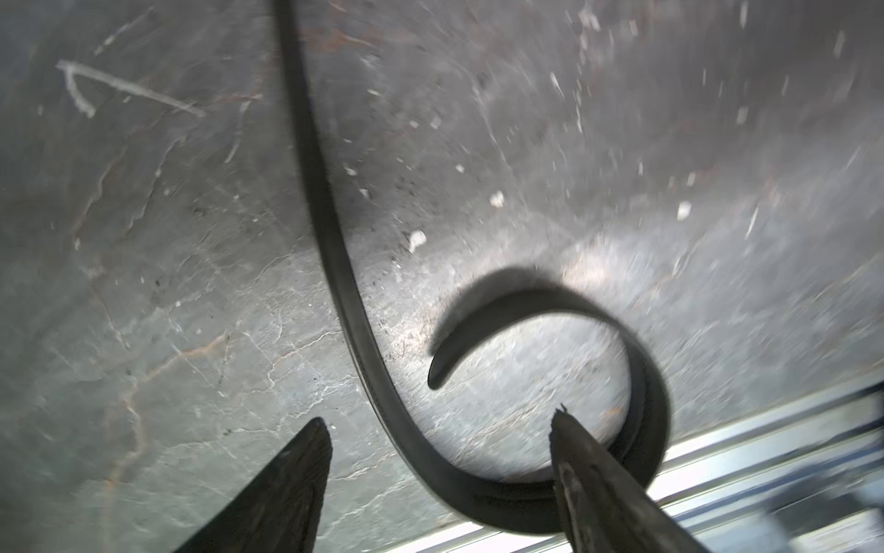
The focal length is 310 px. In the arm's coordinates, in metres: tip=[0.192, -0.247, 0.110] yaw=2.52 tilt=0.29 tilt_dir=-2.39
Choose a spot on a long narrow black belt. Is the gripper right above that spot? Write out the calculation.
Long narrow black belt: at (517, 508)
Spot straight below the gripper: (431, 323)
Gap right in the image ≈ 0.055 m
Gap up in the image ≈ -0.117 m
Image right, in the arm's axes = (cos(yaw), sin(yaw)) = (cos(2.52), sin(2.52)) = (-0.813, 0.582)
Image up, in the arm's axes = (-sin(yaw), cos(yaw)) = (-0.582, -0.813)
Move = gap right × image right + gap up × image up = 0.055 × (-0.813, 0.582) + (-0.117) × (-0.582, -0.813) = (0.023, 0.127) m
New position = tip + move = (0.192, -0.247) + (0.023, 0.127) = (0.215, -0.120) m
Distance to move = √(0.023² + 0.127²) = 0.129 m
Lined up (within 0.02 m)? 0.129 ≥ 0.02, so no
